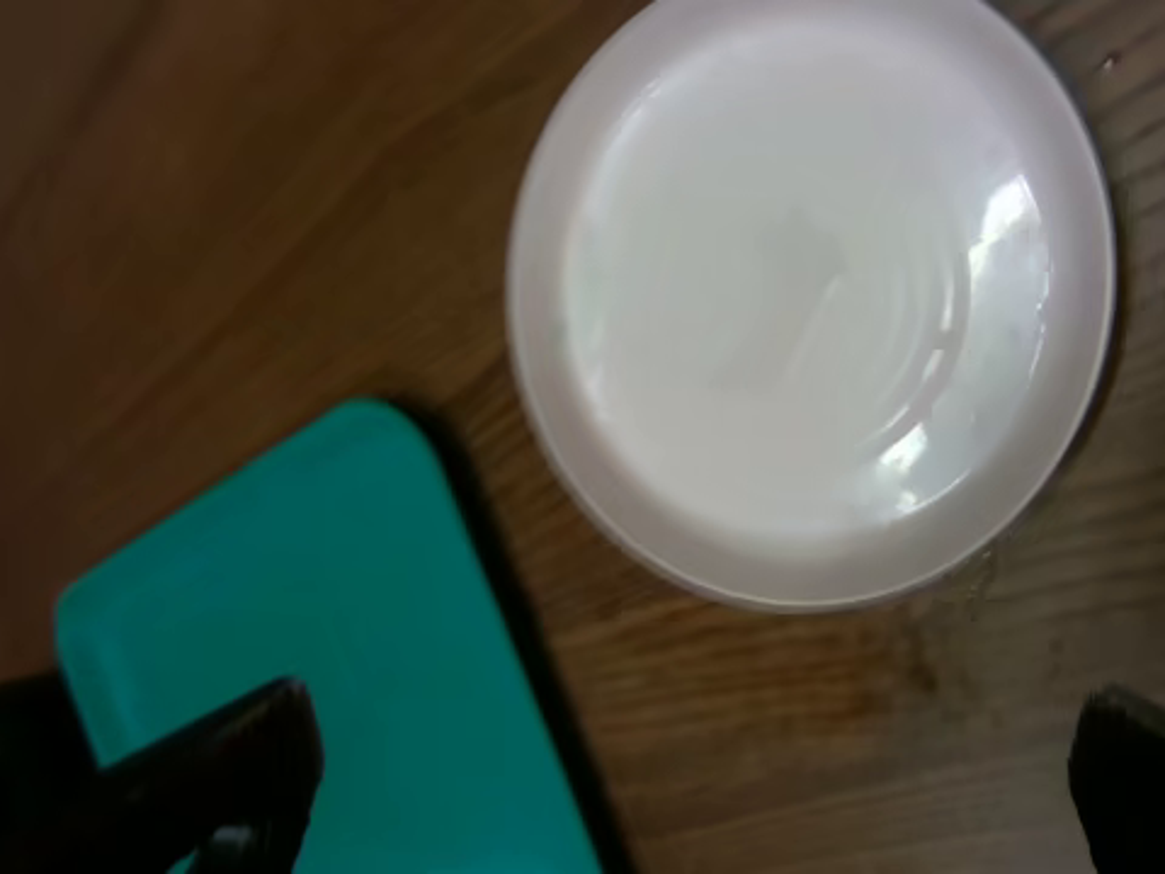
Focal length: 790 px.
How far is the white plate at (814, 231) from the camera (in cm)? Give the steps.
Physical size: about 18.9 cm
Edges: (510, 304), (1110, 304)
Apparent size = 1110 - 510 = 600 px
Depth = focal length * physical size / apparent size = 790 * 18.9 / 600 = 24.9 cm
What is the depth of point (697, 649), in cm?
29.8
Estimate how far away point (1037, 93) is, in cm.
21.4
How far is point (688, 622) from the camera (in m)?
0.299
